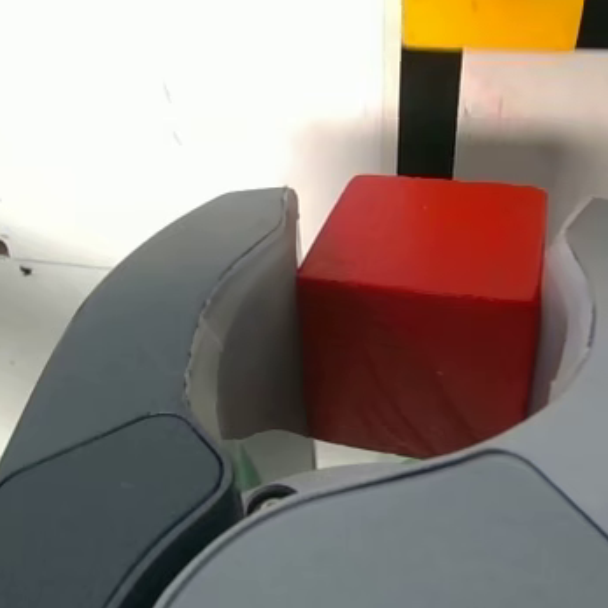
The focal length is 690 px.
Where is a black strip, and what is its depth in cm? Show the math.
Pixel: (430, 72)
Endpoints: (399, 111), (456, 115)
Size in the image = √((456 - 399)² + (115 - 111)²) = 57 px
True size ≈ 1.8 cm
Depth = focal length · true size / size in the image = 690 · 1.8 / 57 = 21.8 cm
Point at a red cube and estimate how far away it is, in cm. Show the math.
Pixel: (421, 267)
Endpoints: (298, 310), (539, 324)
Size in the image = √((539 - 298)² + (324 - 310)²) = 241 px
True size ≈ 3.9 cm
Depth = focal length · true size / size in the image = 690 · 3.9 / 241 = 11.2 cm
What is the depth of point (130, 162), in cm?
24.8
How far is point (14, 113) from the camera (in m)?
0.247
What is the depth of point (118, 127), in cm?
24.1
